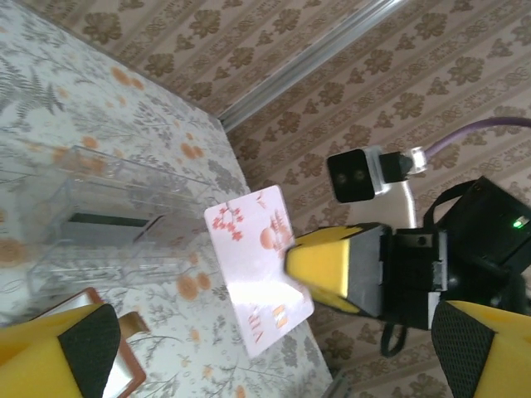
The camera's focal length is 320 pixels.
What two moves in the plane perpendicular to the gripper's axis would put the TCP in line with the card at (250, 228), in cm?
left by 1.2 centimetres; down by 2.1 centimetres
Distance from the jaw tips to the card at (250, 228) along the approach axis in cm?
~8.5 centimetres
